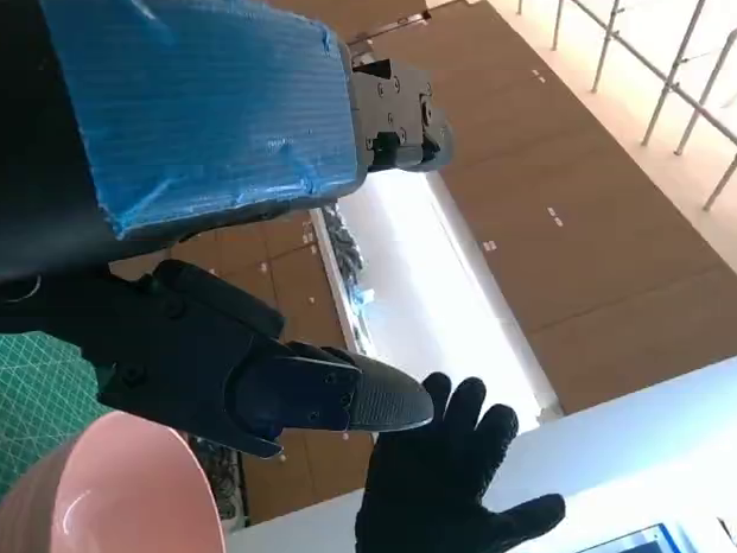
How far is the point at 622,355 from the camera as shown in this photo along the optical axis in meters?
1.847

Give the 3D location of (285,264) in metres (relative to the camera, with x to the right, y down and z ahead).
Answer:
(-0.418, -0.062, 2.349)

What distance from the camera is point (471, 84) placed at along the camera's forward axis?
2.780 metres

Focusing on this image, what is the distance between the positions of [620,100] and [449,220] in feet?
4.534

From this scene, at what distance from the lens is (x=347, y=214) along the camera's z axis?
2.713 m

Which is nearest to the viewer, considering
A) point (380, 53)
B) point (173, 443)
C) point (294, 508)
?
point (173, 443)

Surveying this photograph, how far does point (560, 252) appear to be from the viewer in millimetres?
2128

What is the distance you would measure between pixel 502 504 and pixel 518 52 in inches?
105.79

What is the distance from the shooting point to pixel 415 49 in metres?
3.064

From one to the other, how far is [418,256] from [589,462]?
1.600 meters

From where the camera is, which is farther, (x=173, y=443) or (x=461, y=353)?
(x=461, y=353)

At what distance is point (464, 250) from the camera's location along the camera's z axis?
7.705 feet

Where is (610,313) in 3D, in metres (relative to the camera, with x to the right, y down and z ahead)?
(1.012, 0.157, 1.936)

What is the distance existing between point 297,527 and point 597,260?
1.707m

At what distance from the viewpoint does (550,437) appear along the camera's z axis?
98.7cm

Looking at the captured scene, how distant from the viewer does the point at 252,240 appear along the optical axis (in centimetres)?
245.5

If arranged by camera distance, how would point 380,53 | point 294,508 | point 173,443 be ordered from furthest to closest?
1. point 380,53
2. point 294,508
3. point 173,443

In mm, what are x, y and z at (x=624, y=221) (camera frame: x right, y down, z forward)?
(1173, -253, 2121)

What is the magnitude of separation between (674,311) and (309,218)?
173.4 centimetres

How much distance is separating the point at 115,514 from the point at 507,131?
8.454 feet

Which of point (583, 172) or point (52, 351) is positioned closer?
point (52, 351)

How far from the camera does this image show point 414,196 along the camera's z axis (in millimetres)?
2638
